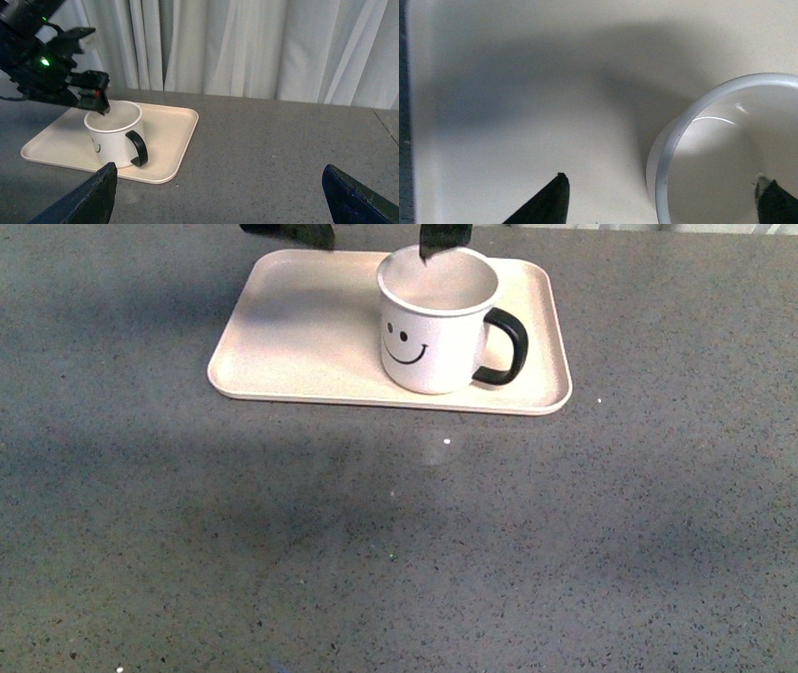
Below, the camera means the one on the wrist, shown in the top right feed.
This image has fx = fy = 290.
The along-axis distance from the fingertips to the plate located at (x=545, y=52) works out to 110 mm.
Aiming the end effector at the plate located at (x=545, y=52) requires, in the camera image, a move up.
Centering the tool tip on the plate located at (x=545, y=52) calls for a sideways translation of 65 mm left.
